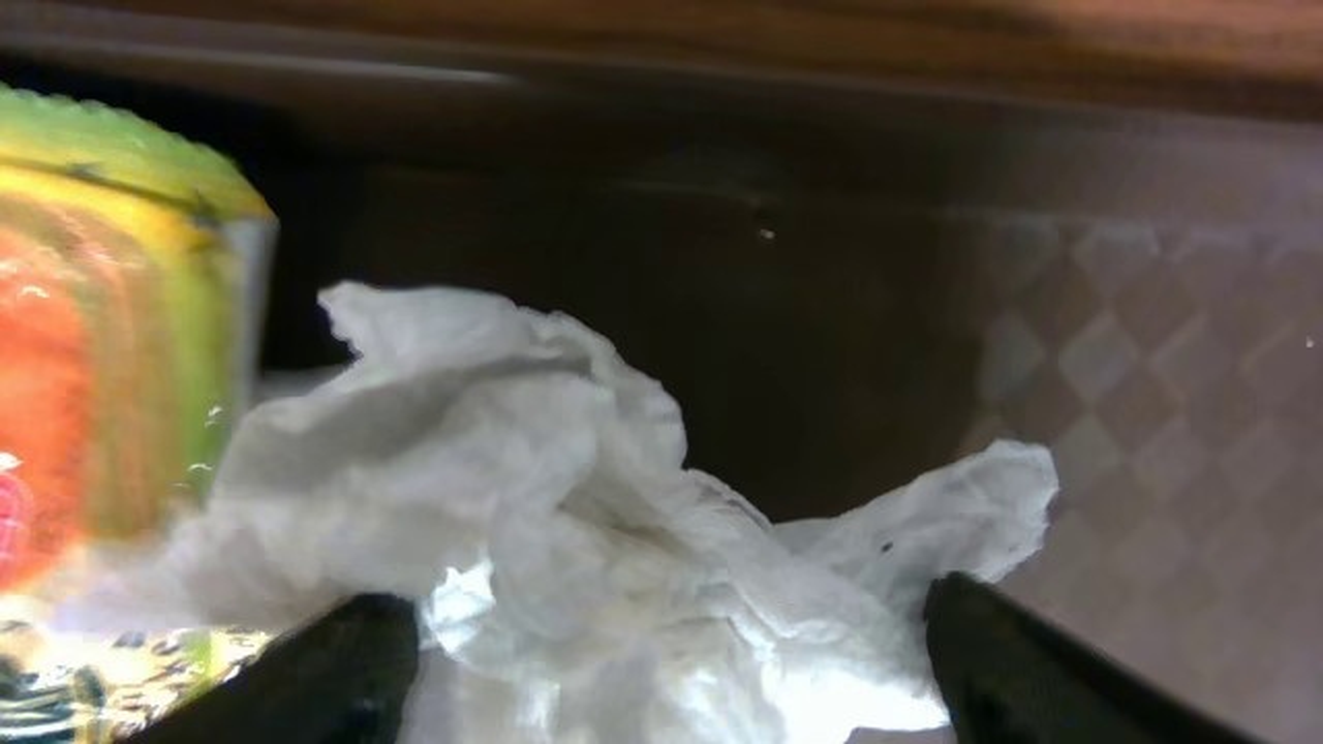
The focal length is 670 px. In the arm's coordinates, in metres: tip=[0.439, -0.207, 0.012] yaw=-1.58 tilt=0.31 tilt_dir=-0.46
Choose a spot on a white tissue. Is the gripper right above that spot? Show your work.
White tissue: pixel (466, 482)
Going straight down, the gripper lands at: (660, 611)
Gap right in the image ≈ -0.025 m
Gap up in the image ≈ 0.021 m
Image right, in the arm's axes = (cos(yaw), sin(yaw)) = (cos(-1.58), sin(-1.58)) = (-0.009, -1.000)
Image up, in the arm's axes = (-sin(yaw), cos(yaw)) = (1.000, -0.009)
Move = gap right · image right + gap up · image up = -0.025 · (-0.009, -1.000) + 0.021 · (1.000, -0.009) = (0.021, 0.025) m
Target = tip + move = (0.439, -0.207) + (0.021, 0.025) = (0.460, -0.182) m
Distance to move = √(0.021² + 0.025²) = 0.033 m
Lined up (within 0.02 m)? 0.033 ≥ 0.02, so no
